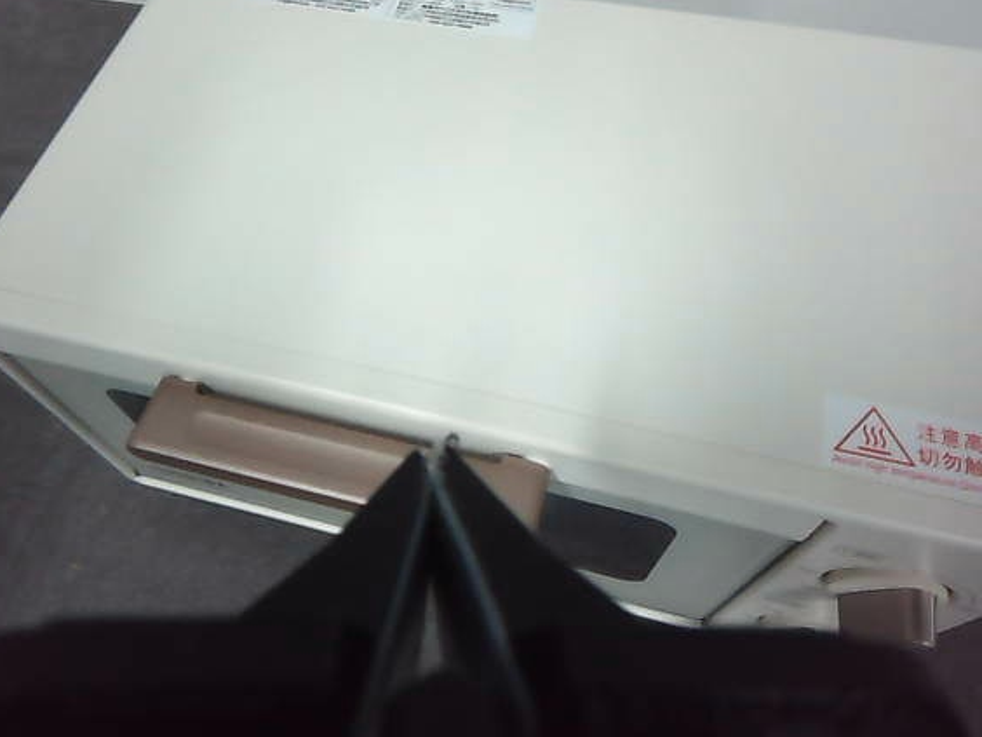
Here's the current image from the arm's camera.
> the beige bar handle at (322, 459) less than 24 centimetres from the end effector fingertips
Yep
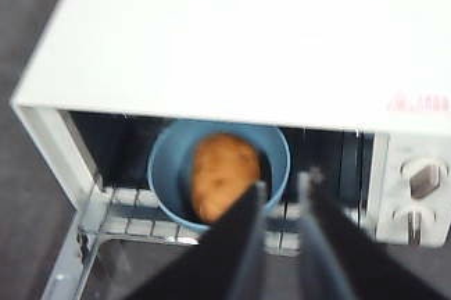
> the bowl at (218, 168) less than 20 centimetres from the end effector fingertips
Nope
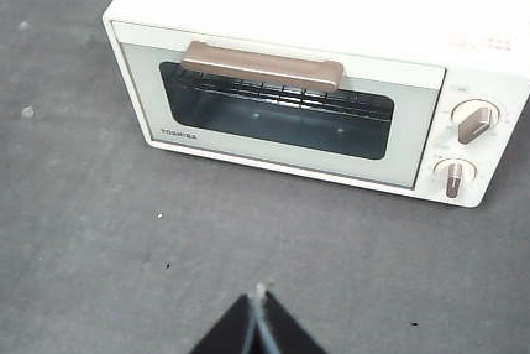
> the oven less than 20 centimetres from the end effector fingertips
Nope
